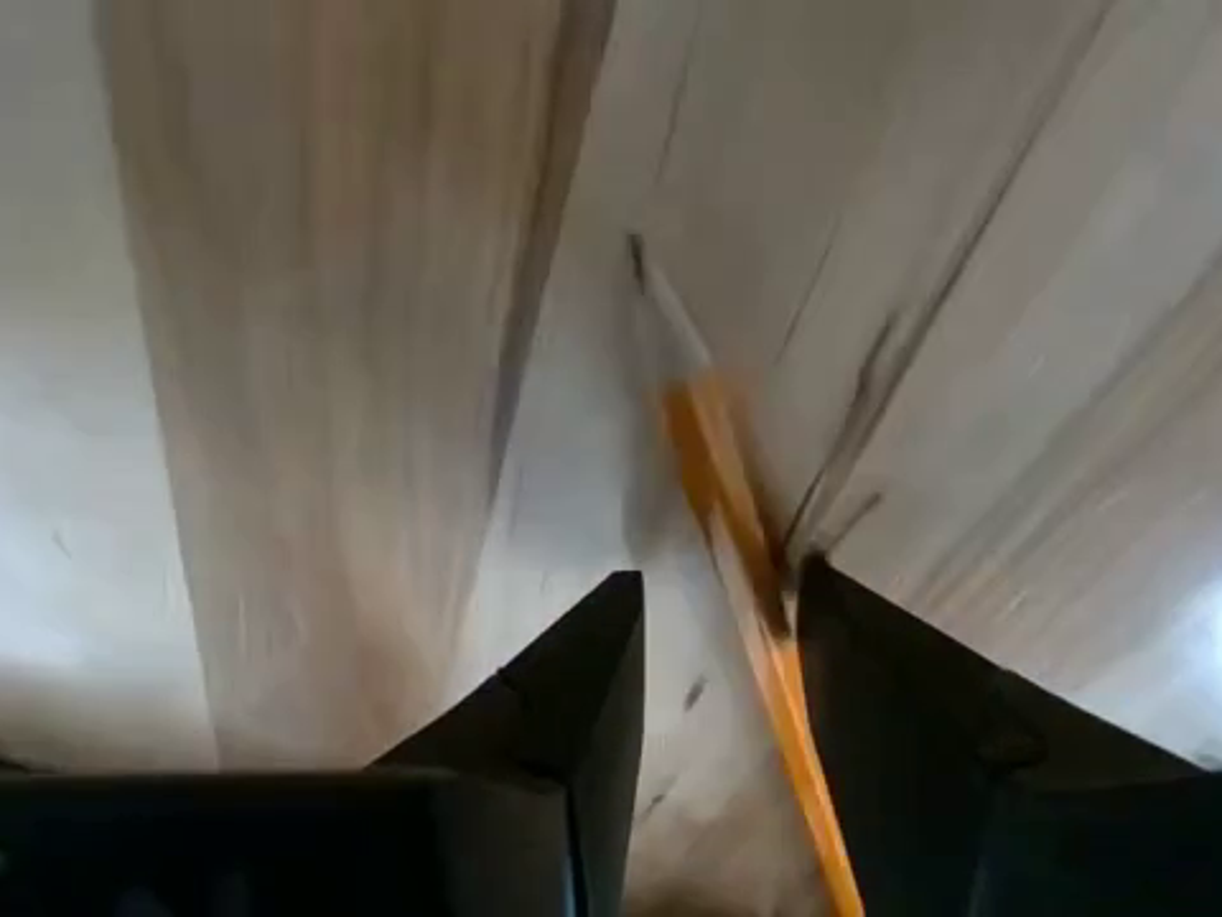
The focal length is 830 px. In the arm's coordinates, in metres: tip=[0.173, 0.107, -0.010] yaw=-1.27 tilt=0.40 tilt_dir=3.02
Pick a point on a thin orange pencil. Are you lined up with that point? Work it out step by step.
Thin orange pencil: at (703, 459)
Spot straight below the gripper: (737, 600)
Error right in the image ≈ -0.005 m
Error up in the image ≈ 0.024 m
Image right, in the arm's axes = (cos(yaw), sin(yaw)) = (cos(-1.27), sin(-1.27)) = (0.296, -0.955)
Image up, in the arm's axes = (-sin(yaw), cos(yaw)) = (0.955, 0.296)
Move = error right * image right + error up * image up = -0.005 * (0.296, -0.955) + 0.024 * (0.955, 0.296) = (0.021, 0.012) m
New position = tip + move = (0.173, 0.107) + (0.021, 0.012) = (0.194, 0.119) m
Distance to move = sqrt(0.021^2 + 0.012^2) = 0.024 m
Lined up (within 0.02 m)? 0.024 >= 0.02, so no
